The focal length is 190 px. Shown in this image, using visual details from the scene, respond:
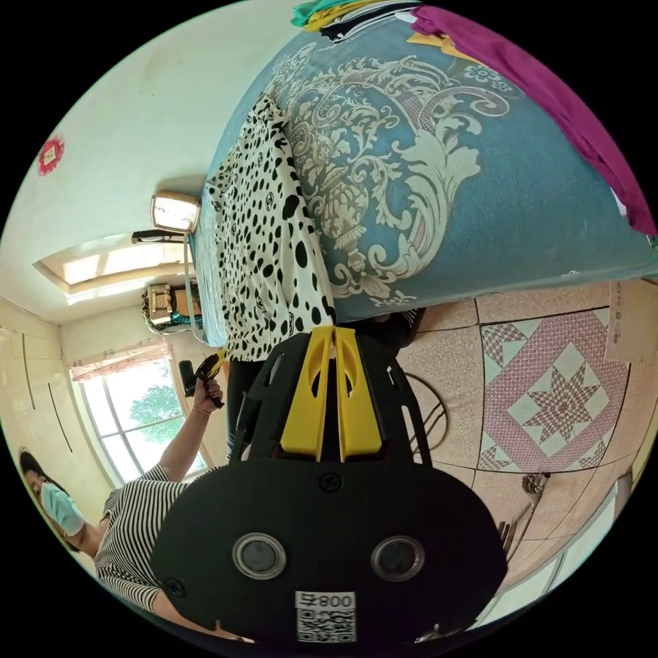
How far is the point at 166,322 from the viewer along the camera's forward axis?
2.951 metres

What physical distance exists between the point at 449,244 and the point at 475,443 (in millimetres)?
1189

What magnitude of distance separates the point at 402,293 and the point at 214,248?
1204mm

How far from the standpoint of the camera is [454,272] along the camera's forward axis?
20.0 centimetres

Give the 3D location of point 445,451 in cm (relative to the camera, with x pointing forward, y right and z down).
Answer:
(96.3, 74.0, 74.4)

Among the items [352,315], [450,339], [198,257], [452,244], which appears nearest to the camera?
[452,244]

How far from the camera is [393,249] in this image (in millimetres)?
222

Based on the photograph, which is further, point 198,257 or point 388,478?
point 198,257

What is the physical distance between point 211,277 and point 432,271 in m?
1.361

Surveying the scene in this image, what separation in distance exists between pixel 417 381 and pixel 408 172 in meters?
1.086

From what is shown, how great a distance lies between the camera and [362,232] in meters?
0.244

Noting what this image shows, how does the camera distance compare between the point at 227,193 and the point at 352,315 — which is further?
the point at 227,193

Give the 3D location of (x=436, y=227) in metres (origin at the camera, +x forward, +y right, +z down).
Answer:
(0.175, 0.119, -0.119)

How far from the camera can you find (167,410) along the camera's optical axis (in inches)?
138.40

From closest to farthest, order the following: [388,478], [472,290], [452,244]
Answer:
1. [388,478]
2. [452,244]
3. [472,290]

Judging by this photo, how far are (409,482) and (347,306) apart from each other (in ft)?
1.046

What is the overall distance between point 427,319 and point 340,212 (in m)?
0.850

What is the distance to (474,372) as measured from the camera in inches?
31.26

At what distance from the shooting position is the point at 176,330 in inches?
125.01

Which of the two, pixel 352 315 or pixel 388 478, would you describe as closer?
pixel 388 478

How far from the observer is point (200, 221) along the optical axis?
1317 millimetres

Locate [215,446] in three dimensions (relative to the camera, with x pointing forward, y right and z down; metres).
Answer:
(3.877, -2.910, 2.839)

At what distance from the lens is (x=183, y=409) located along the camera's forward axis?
145.57 inches
